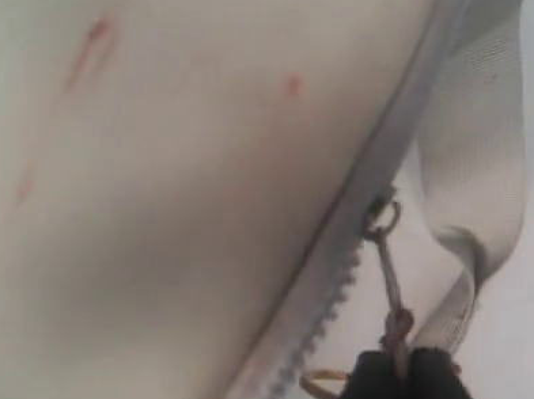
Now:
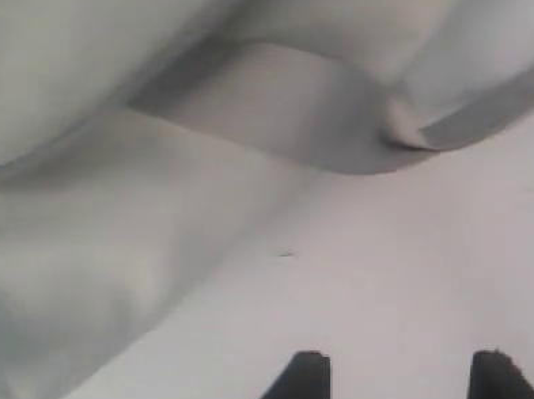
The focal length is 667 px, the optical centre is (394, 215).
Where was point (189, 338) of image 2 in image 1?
out of view
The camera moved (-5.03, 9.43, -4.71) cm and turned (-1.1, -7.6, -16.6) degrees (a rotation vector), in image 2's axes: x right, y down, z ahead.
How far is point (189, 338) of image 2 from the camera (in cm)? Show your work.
In image 1: out of view, so can't triangulate
Estimated depth ≈ 25.8 cm
